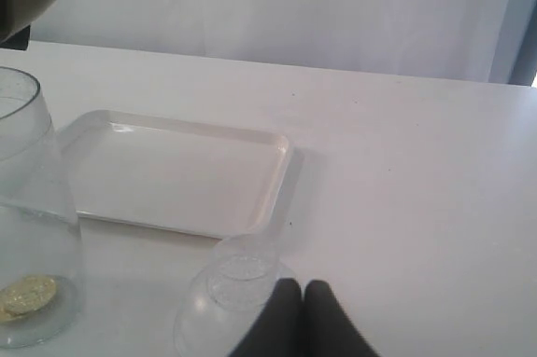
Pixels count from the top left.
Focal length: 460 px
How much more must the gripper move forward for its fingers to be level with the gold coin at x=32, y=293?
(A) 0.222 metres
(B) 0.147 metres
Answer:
B
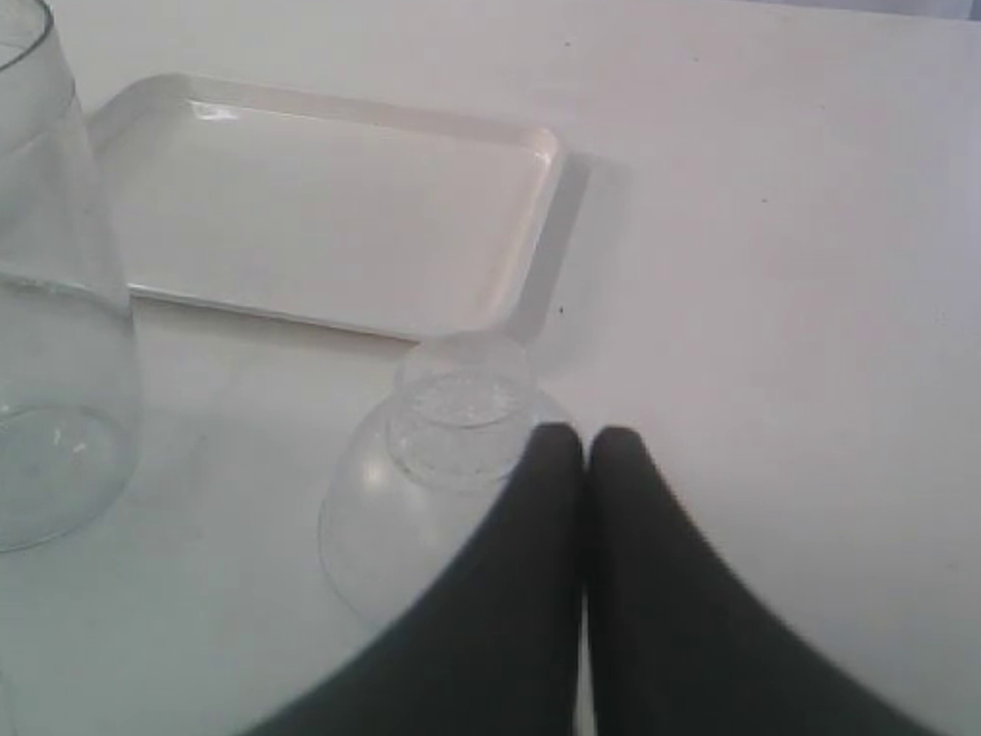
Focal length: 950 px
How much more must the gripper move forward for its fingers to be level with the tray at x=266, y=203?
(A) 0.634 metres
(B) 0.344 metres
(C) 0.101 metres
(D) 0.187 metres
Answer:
B
